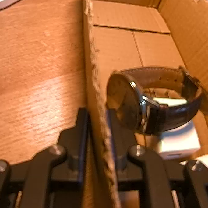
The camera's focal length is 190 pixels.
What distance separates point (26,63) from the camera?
Approx. 0.146 meters
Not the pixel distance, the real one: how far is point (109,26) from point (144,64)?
Approx. 0.059 meters
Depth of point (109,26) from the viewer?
Approx. 0.193 meters
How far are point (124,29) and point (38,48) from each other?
Approx. 0.099 meters
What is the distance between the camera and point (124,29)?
Approx. 0.198 meters
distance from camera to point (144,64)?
Approx. 0.179 meters
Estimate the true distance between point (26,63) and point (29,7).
Approx. 0.085 meters
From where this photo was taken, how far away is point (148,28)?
Approx. 0.205 meters
